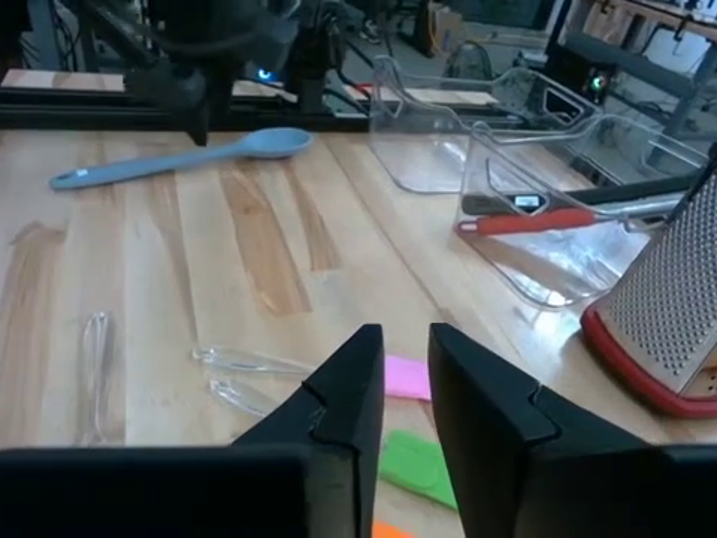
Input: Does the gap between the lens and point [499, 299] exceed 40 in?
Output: no
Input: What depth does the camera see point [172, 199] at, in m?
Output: 0.469
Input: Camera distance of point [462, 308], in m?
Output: 0.409
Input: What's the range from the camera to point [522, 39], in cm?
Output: 409.8
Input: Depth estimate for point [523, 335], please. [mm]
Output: 394
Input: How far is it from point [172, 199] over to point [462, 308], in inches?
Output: 11.4
